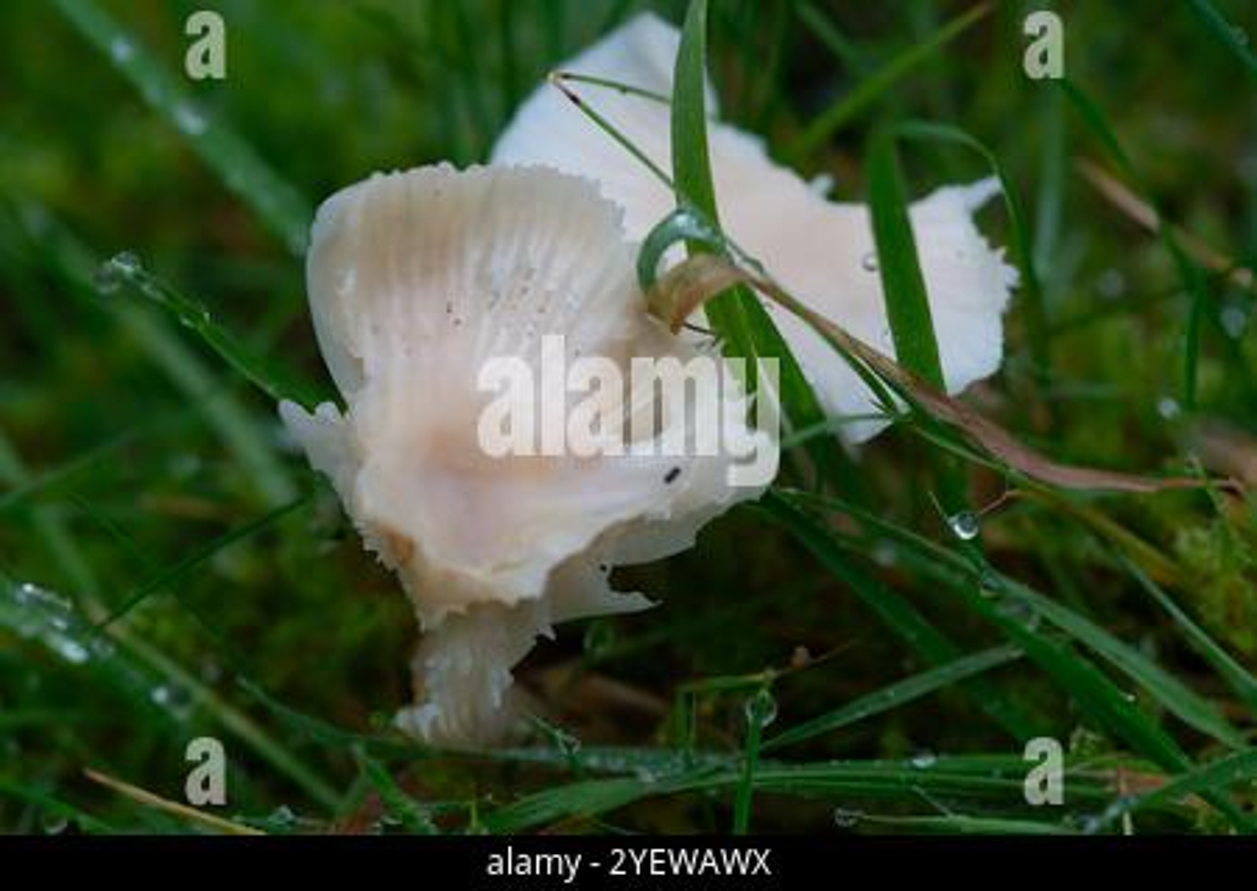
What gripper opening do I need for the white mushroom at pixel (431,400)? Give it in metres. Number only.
0.035
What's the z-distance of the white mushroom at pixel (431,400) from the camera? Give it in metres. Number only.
0.208
